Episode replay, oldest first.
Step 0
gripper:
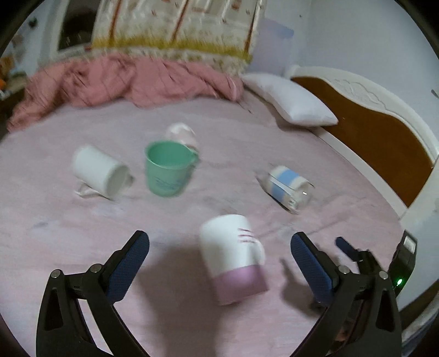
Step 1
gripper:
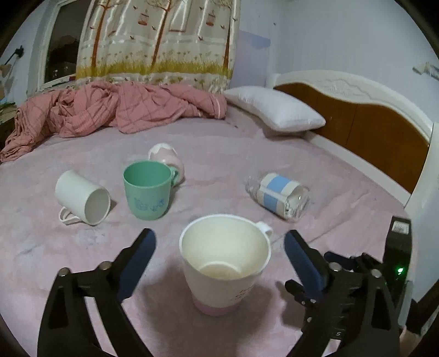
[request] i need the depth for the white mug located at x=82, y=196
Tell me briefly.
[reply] 8.5 inches or so.
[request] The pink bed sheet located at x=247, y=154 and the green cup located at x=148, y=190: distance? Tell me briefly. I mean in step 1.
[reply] Best guess: 17.7 inches.
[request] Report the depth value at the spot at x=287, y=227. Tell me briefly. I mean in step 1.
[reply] Maybe 12.0 inches.
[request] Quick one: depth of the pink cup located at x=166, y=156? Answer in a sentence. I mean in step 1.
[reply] I'd say 14.2 inches.
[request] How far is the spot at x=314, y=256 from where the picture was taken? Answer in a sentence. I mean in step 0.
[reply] Its depth is about 3.0 inches.
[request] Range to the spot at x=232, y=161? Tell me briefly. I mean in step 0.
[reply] 19.0 inches or so.
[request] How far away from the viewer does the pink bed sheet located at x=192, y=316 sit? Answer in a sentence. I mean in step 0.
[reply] That's 6.5 inches.
